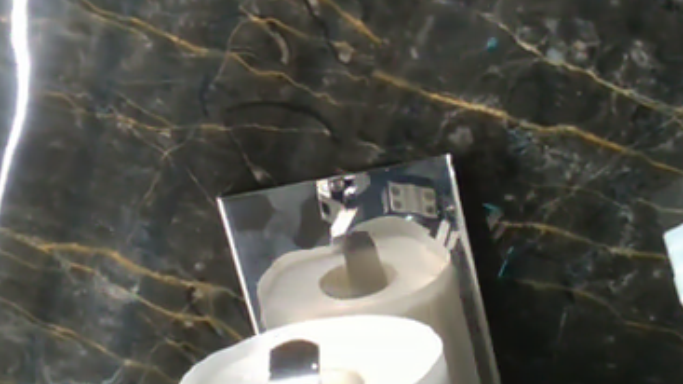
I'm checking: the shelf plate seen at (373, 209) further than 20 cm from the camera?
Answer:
Yes
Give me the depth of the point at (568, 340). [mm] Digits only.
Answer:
327
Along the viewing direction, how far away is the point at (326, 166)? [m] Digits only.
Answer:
0.331
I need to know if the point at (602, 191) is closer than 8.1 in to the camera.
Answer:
No
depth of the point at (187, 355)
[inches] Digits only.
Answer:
14.7
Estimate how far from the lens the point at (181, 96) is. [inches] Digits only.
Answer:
13.3
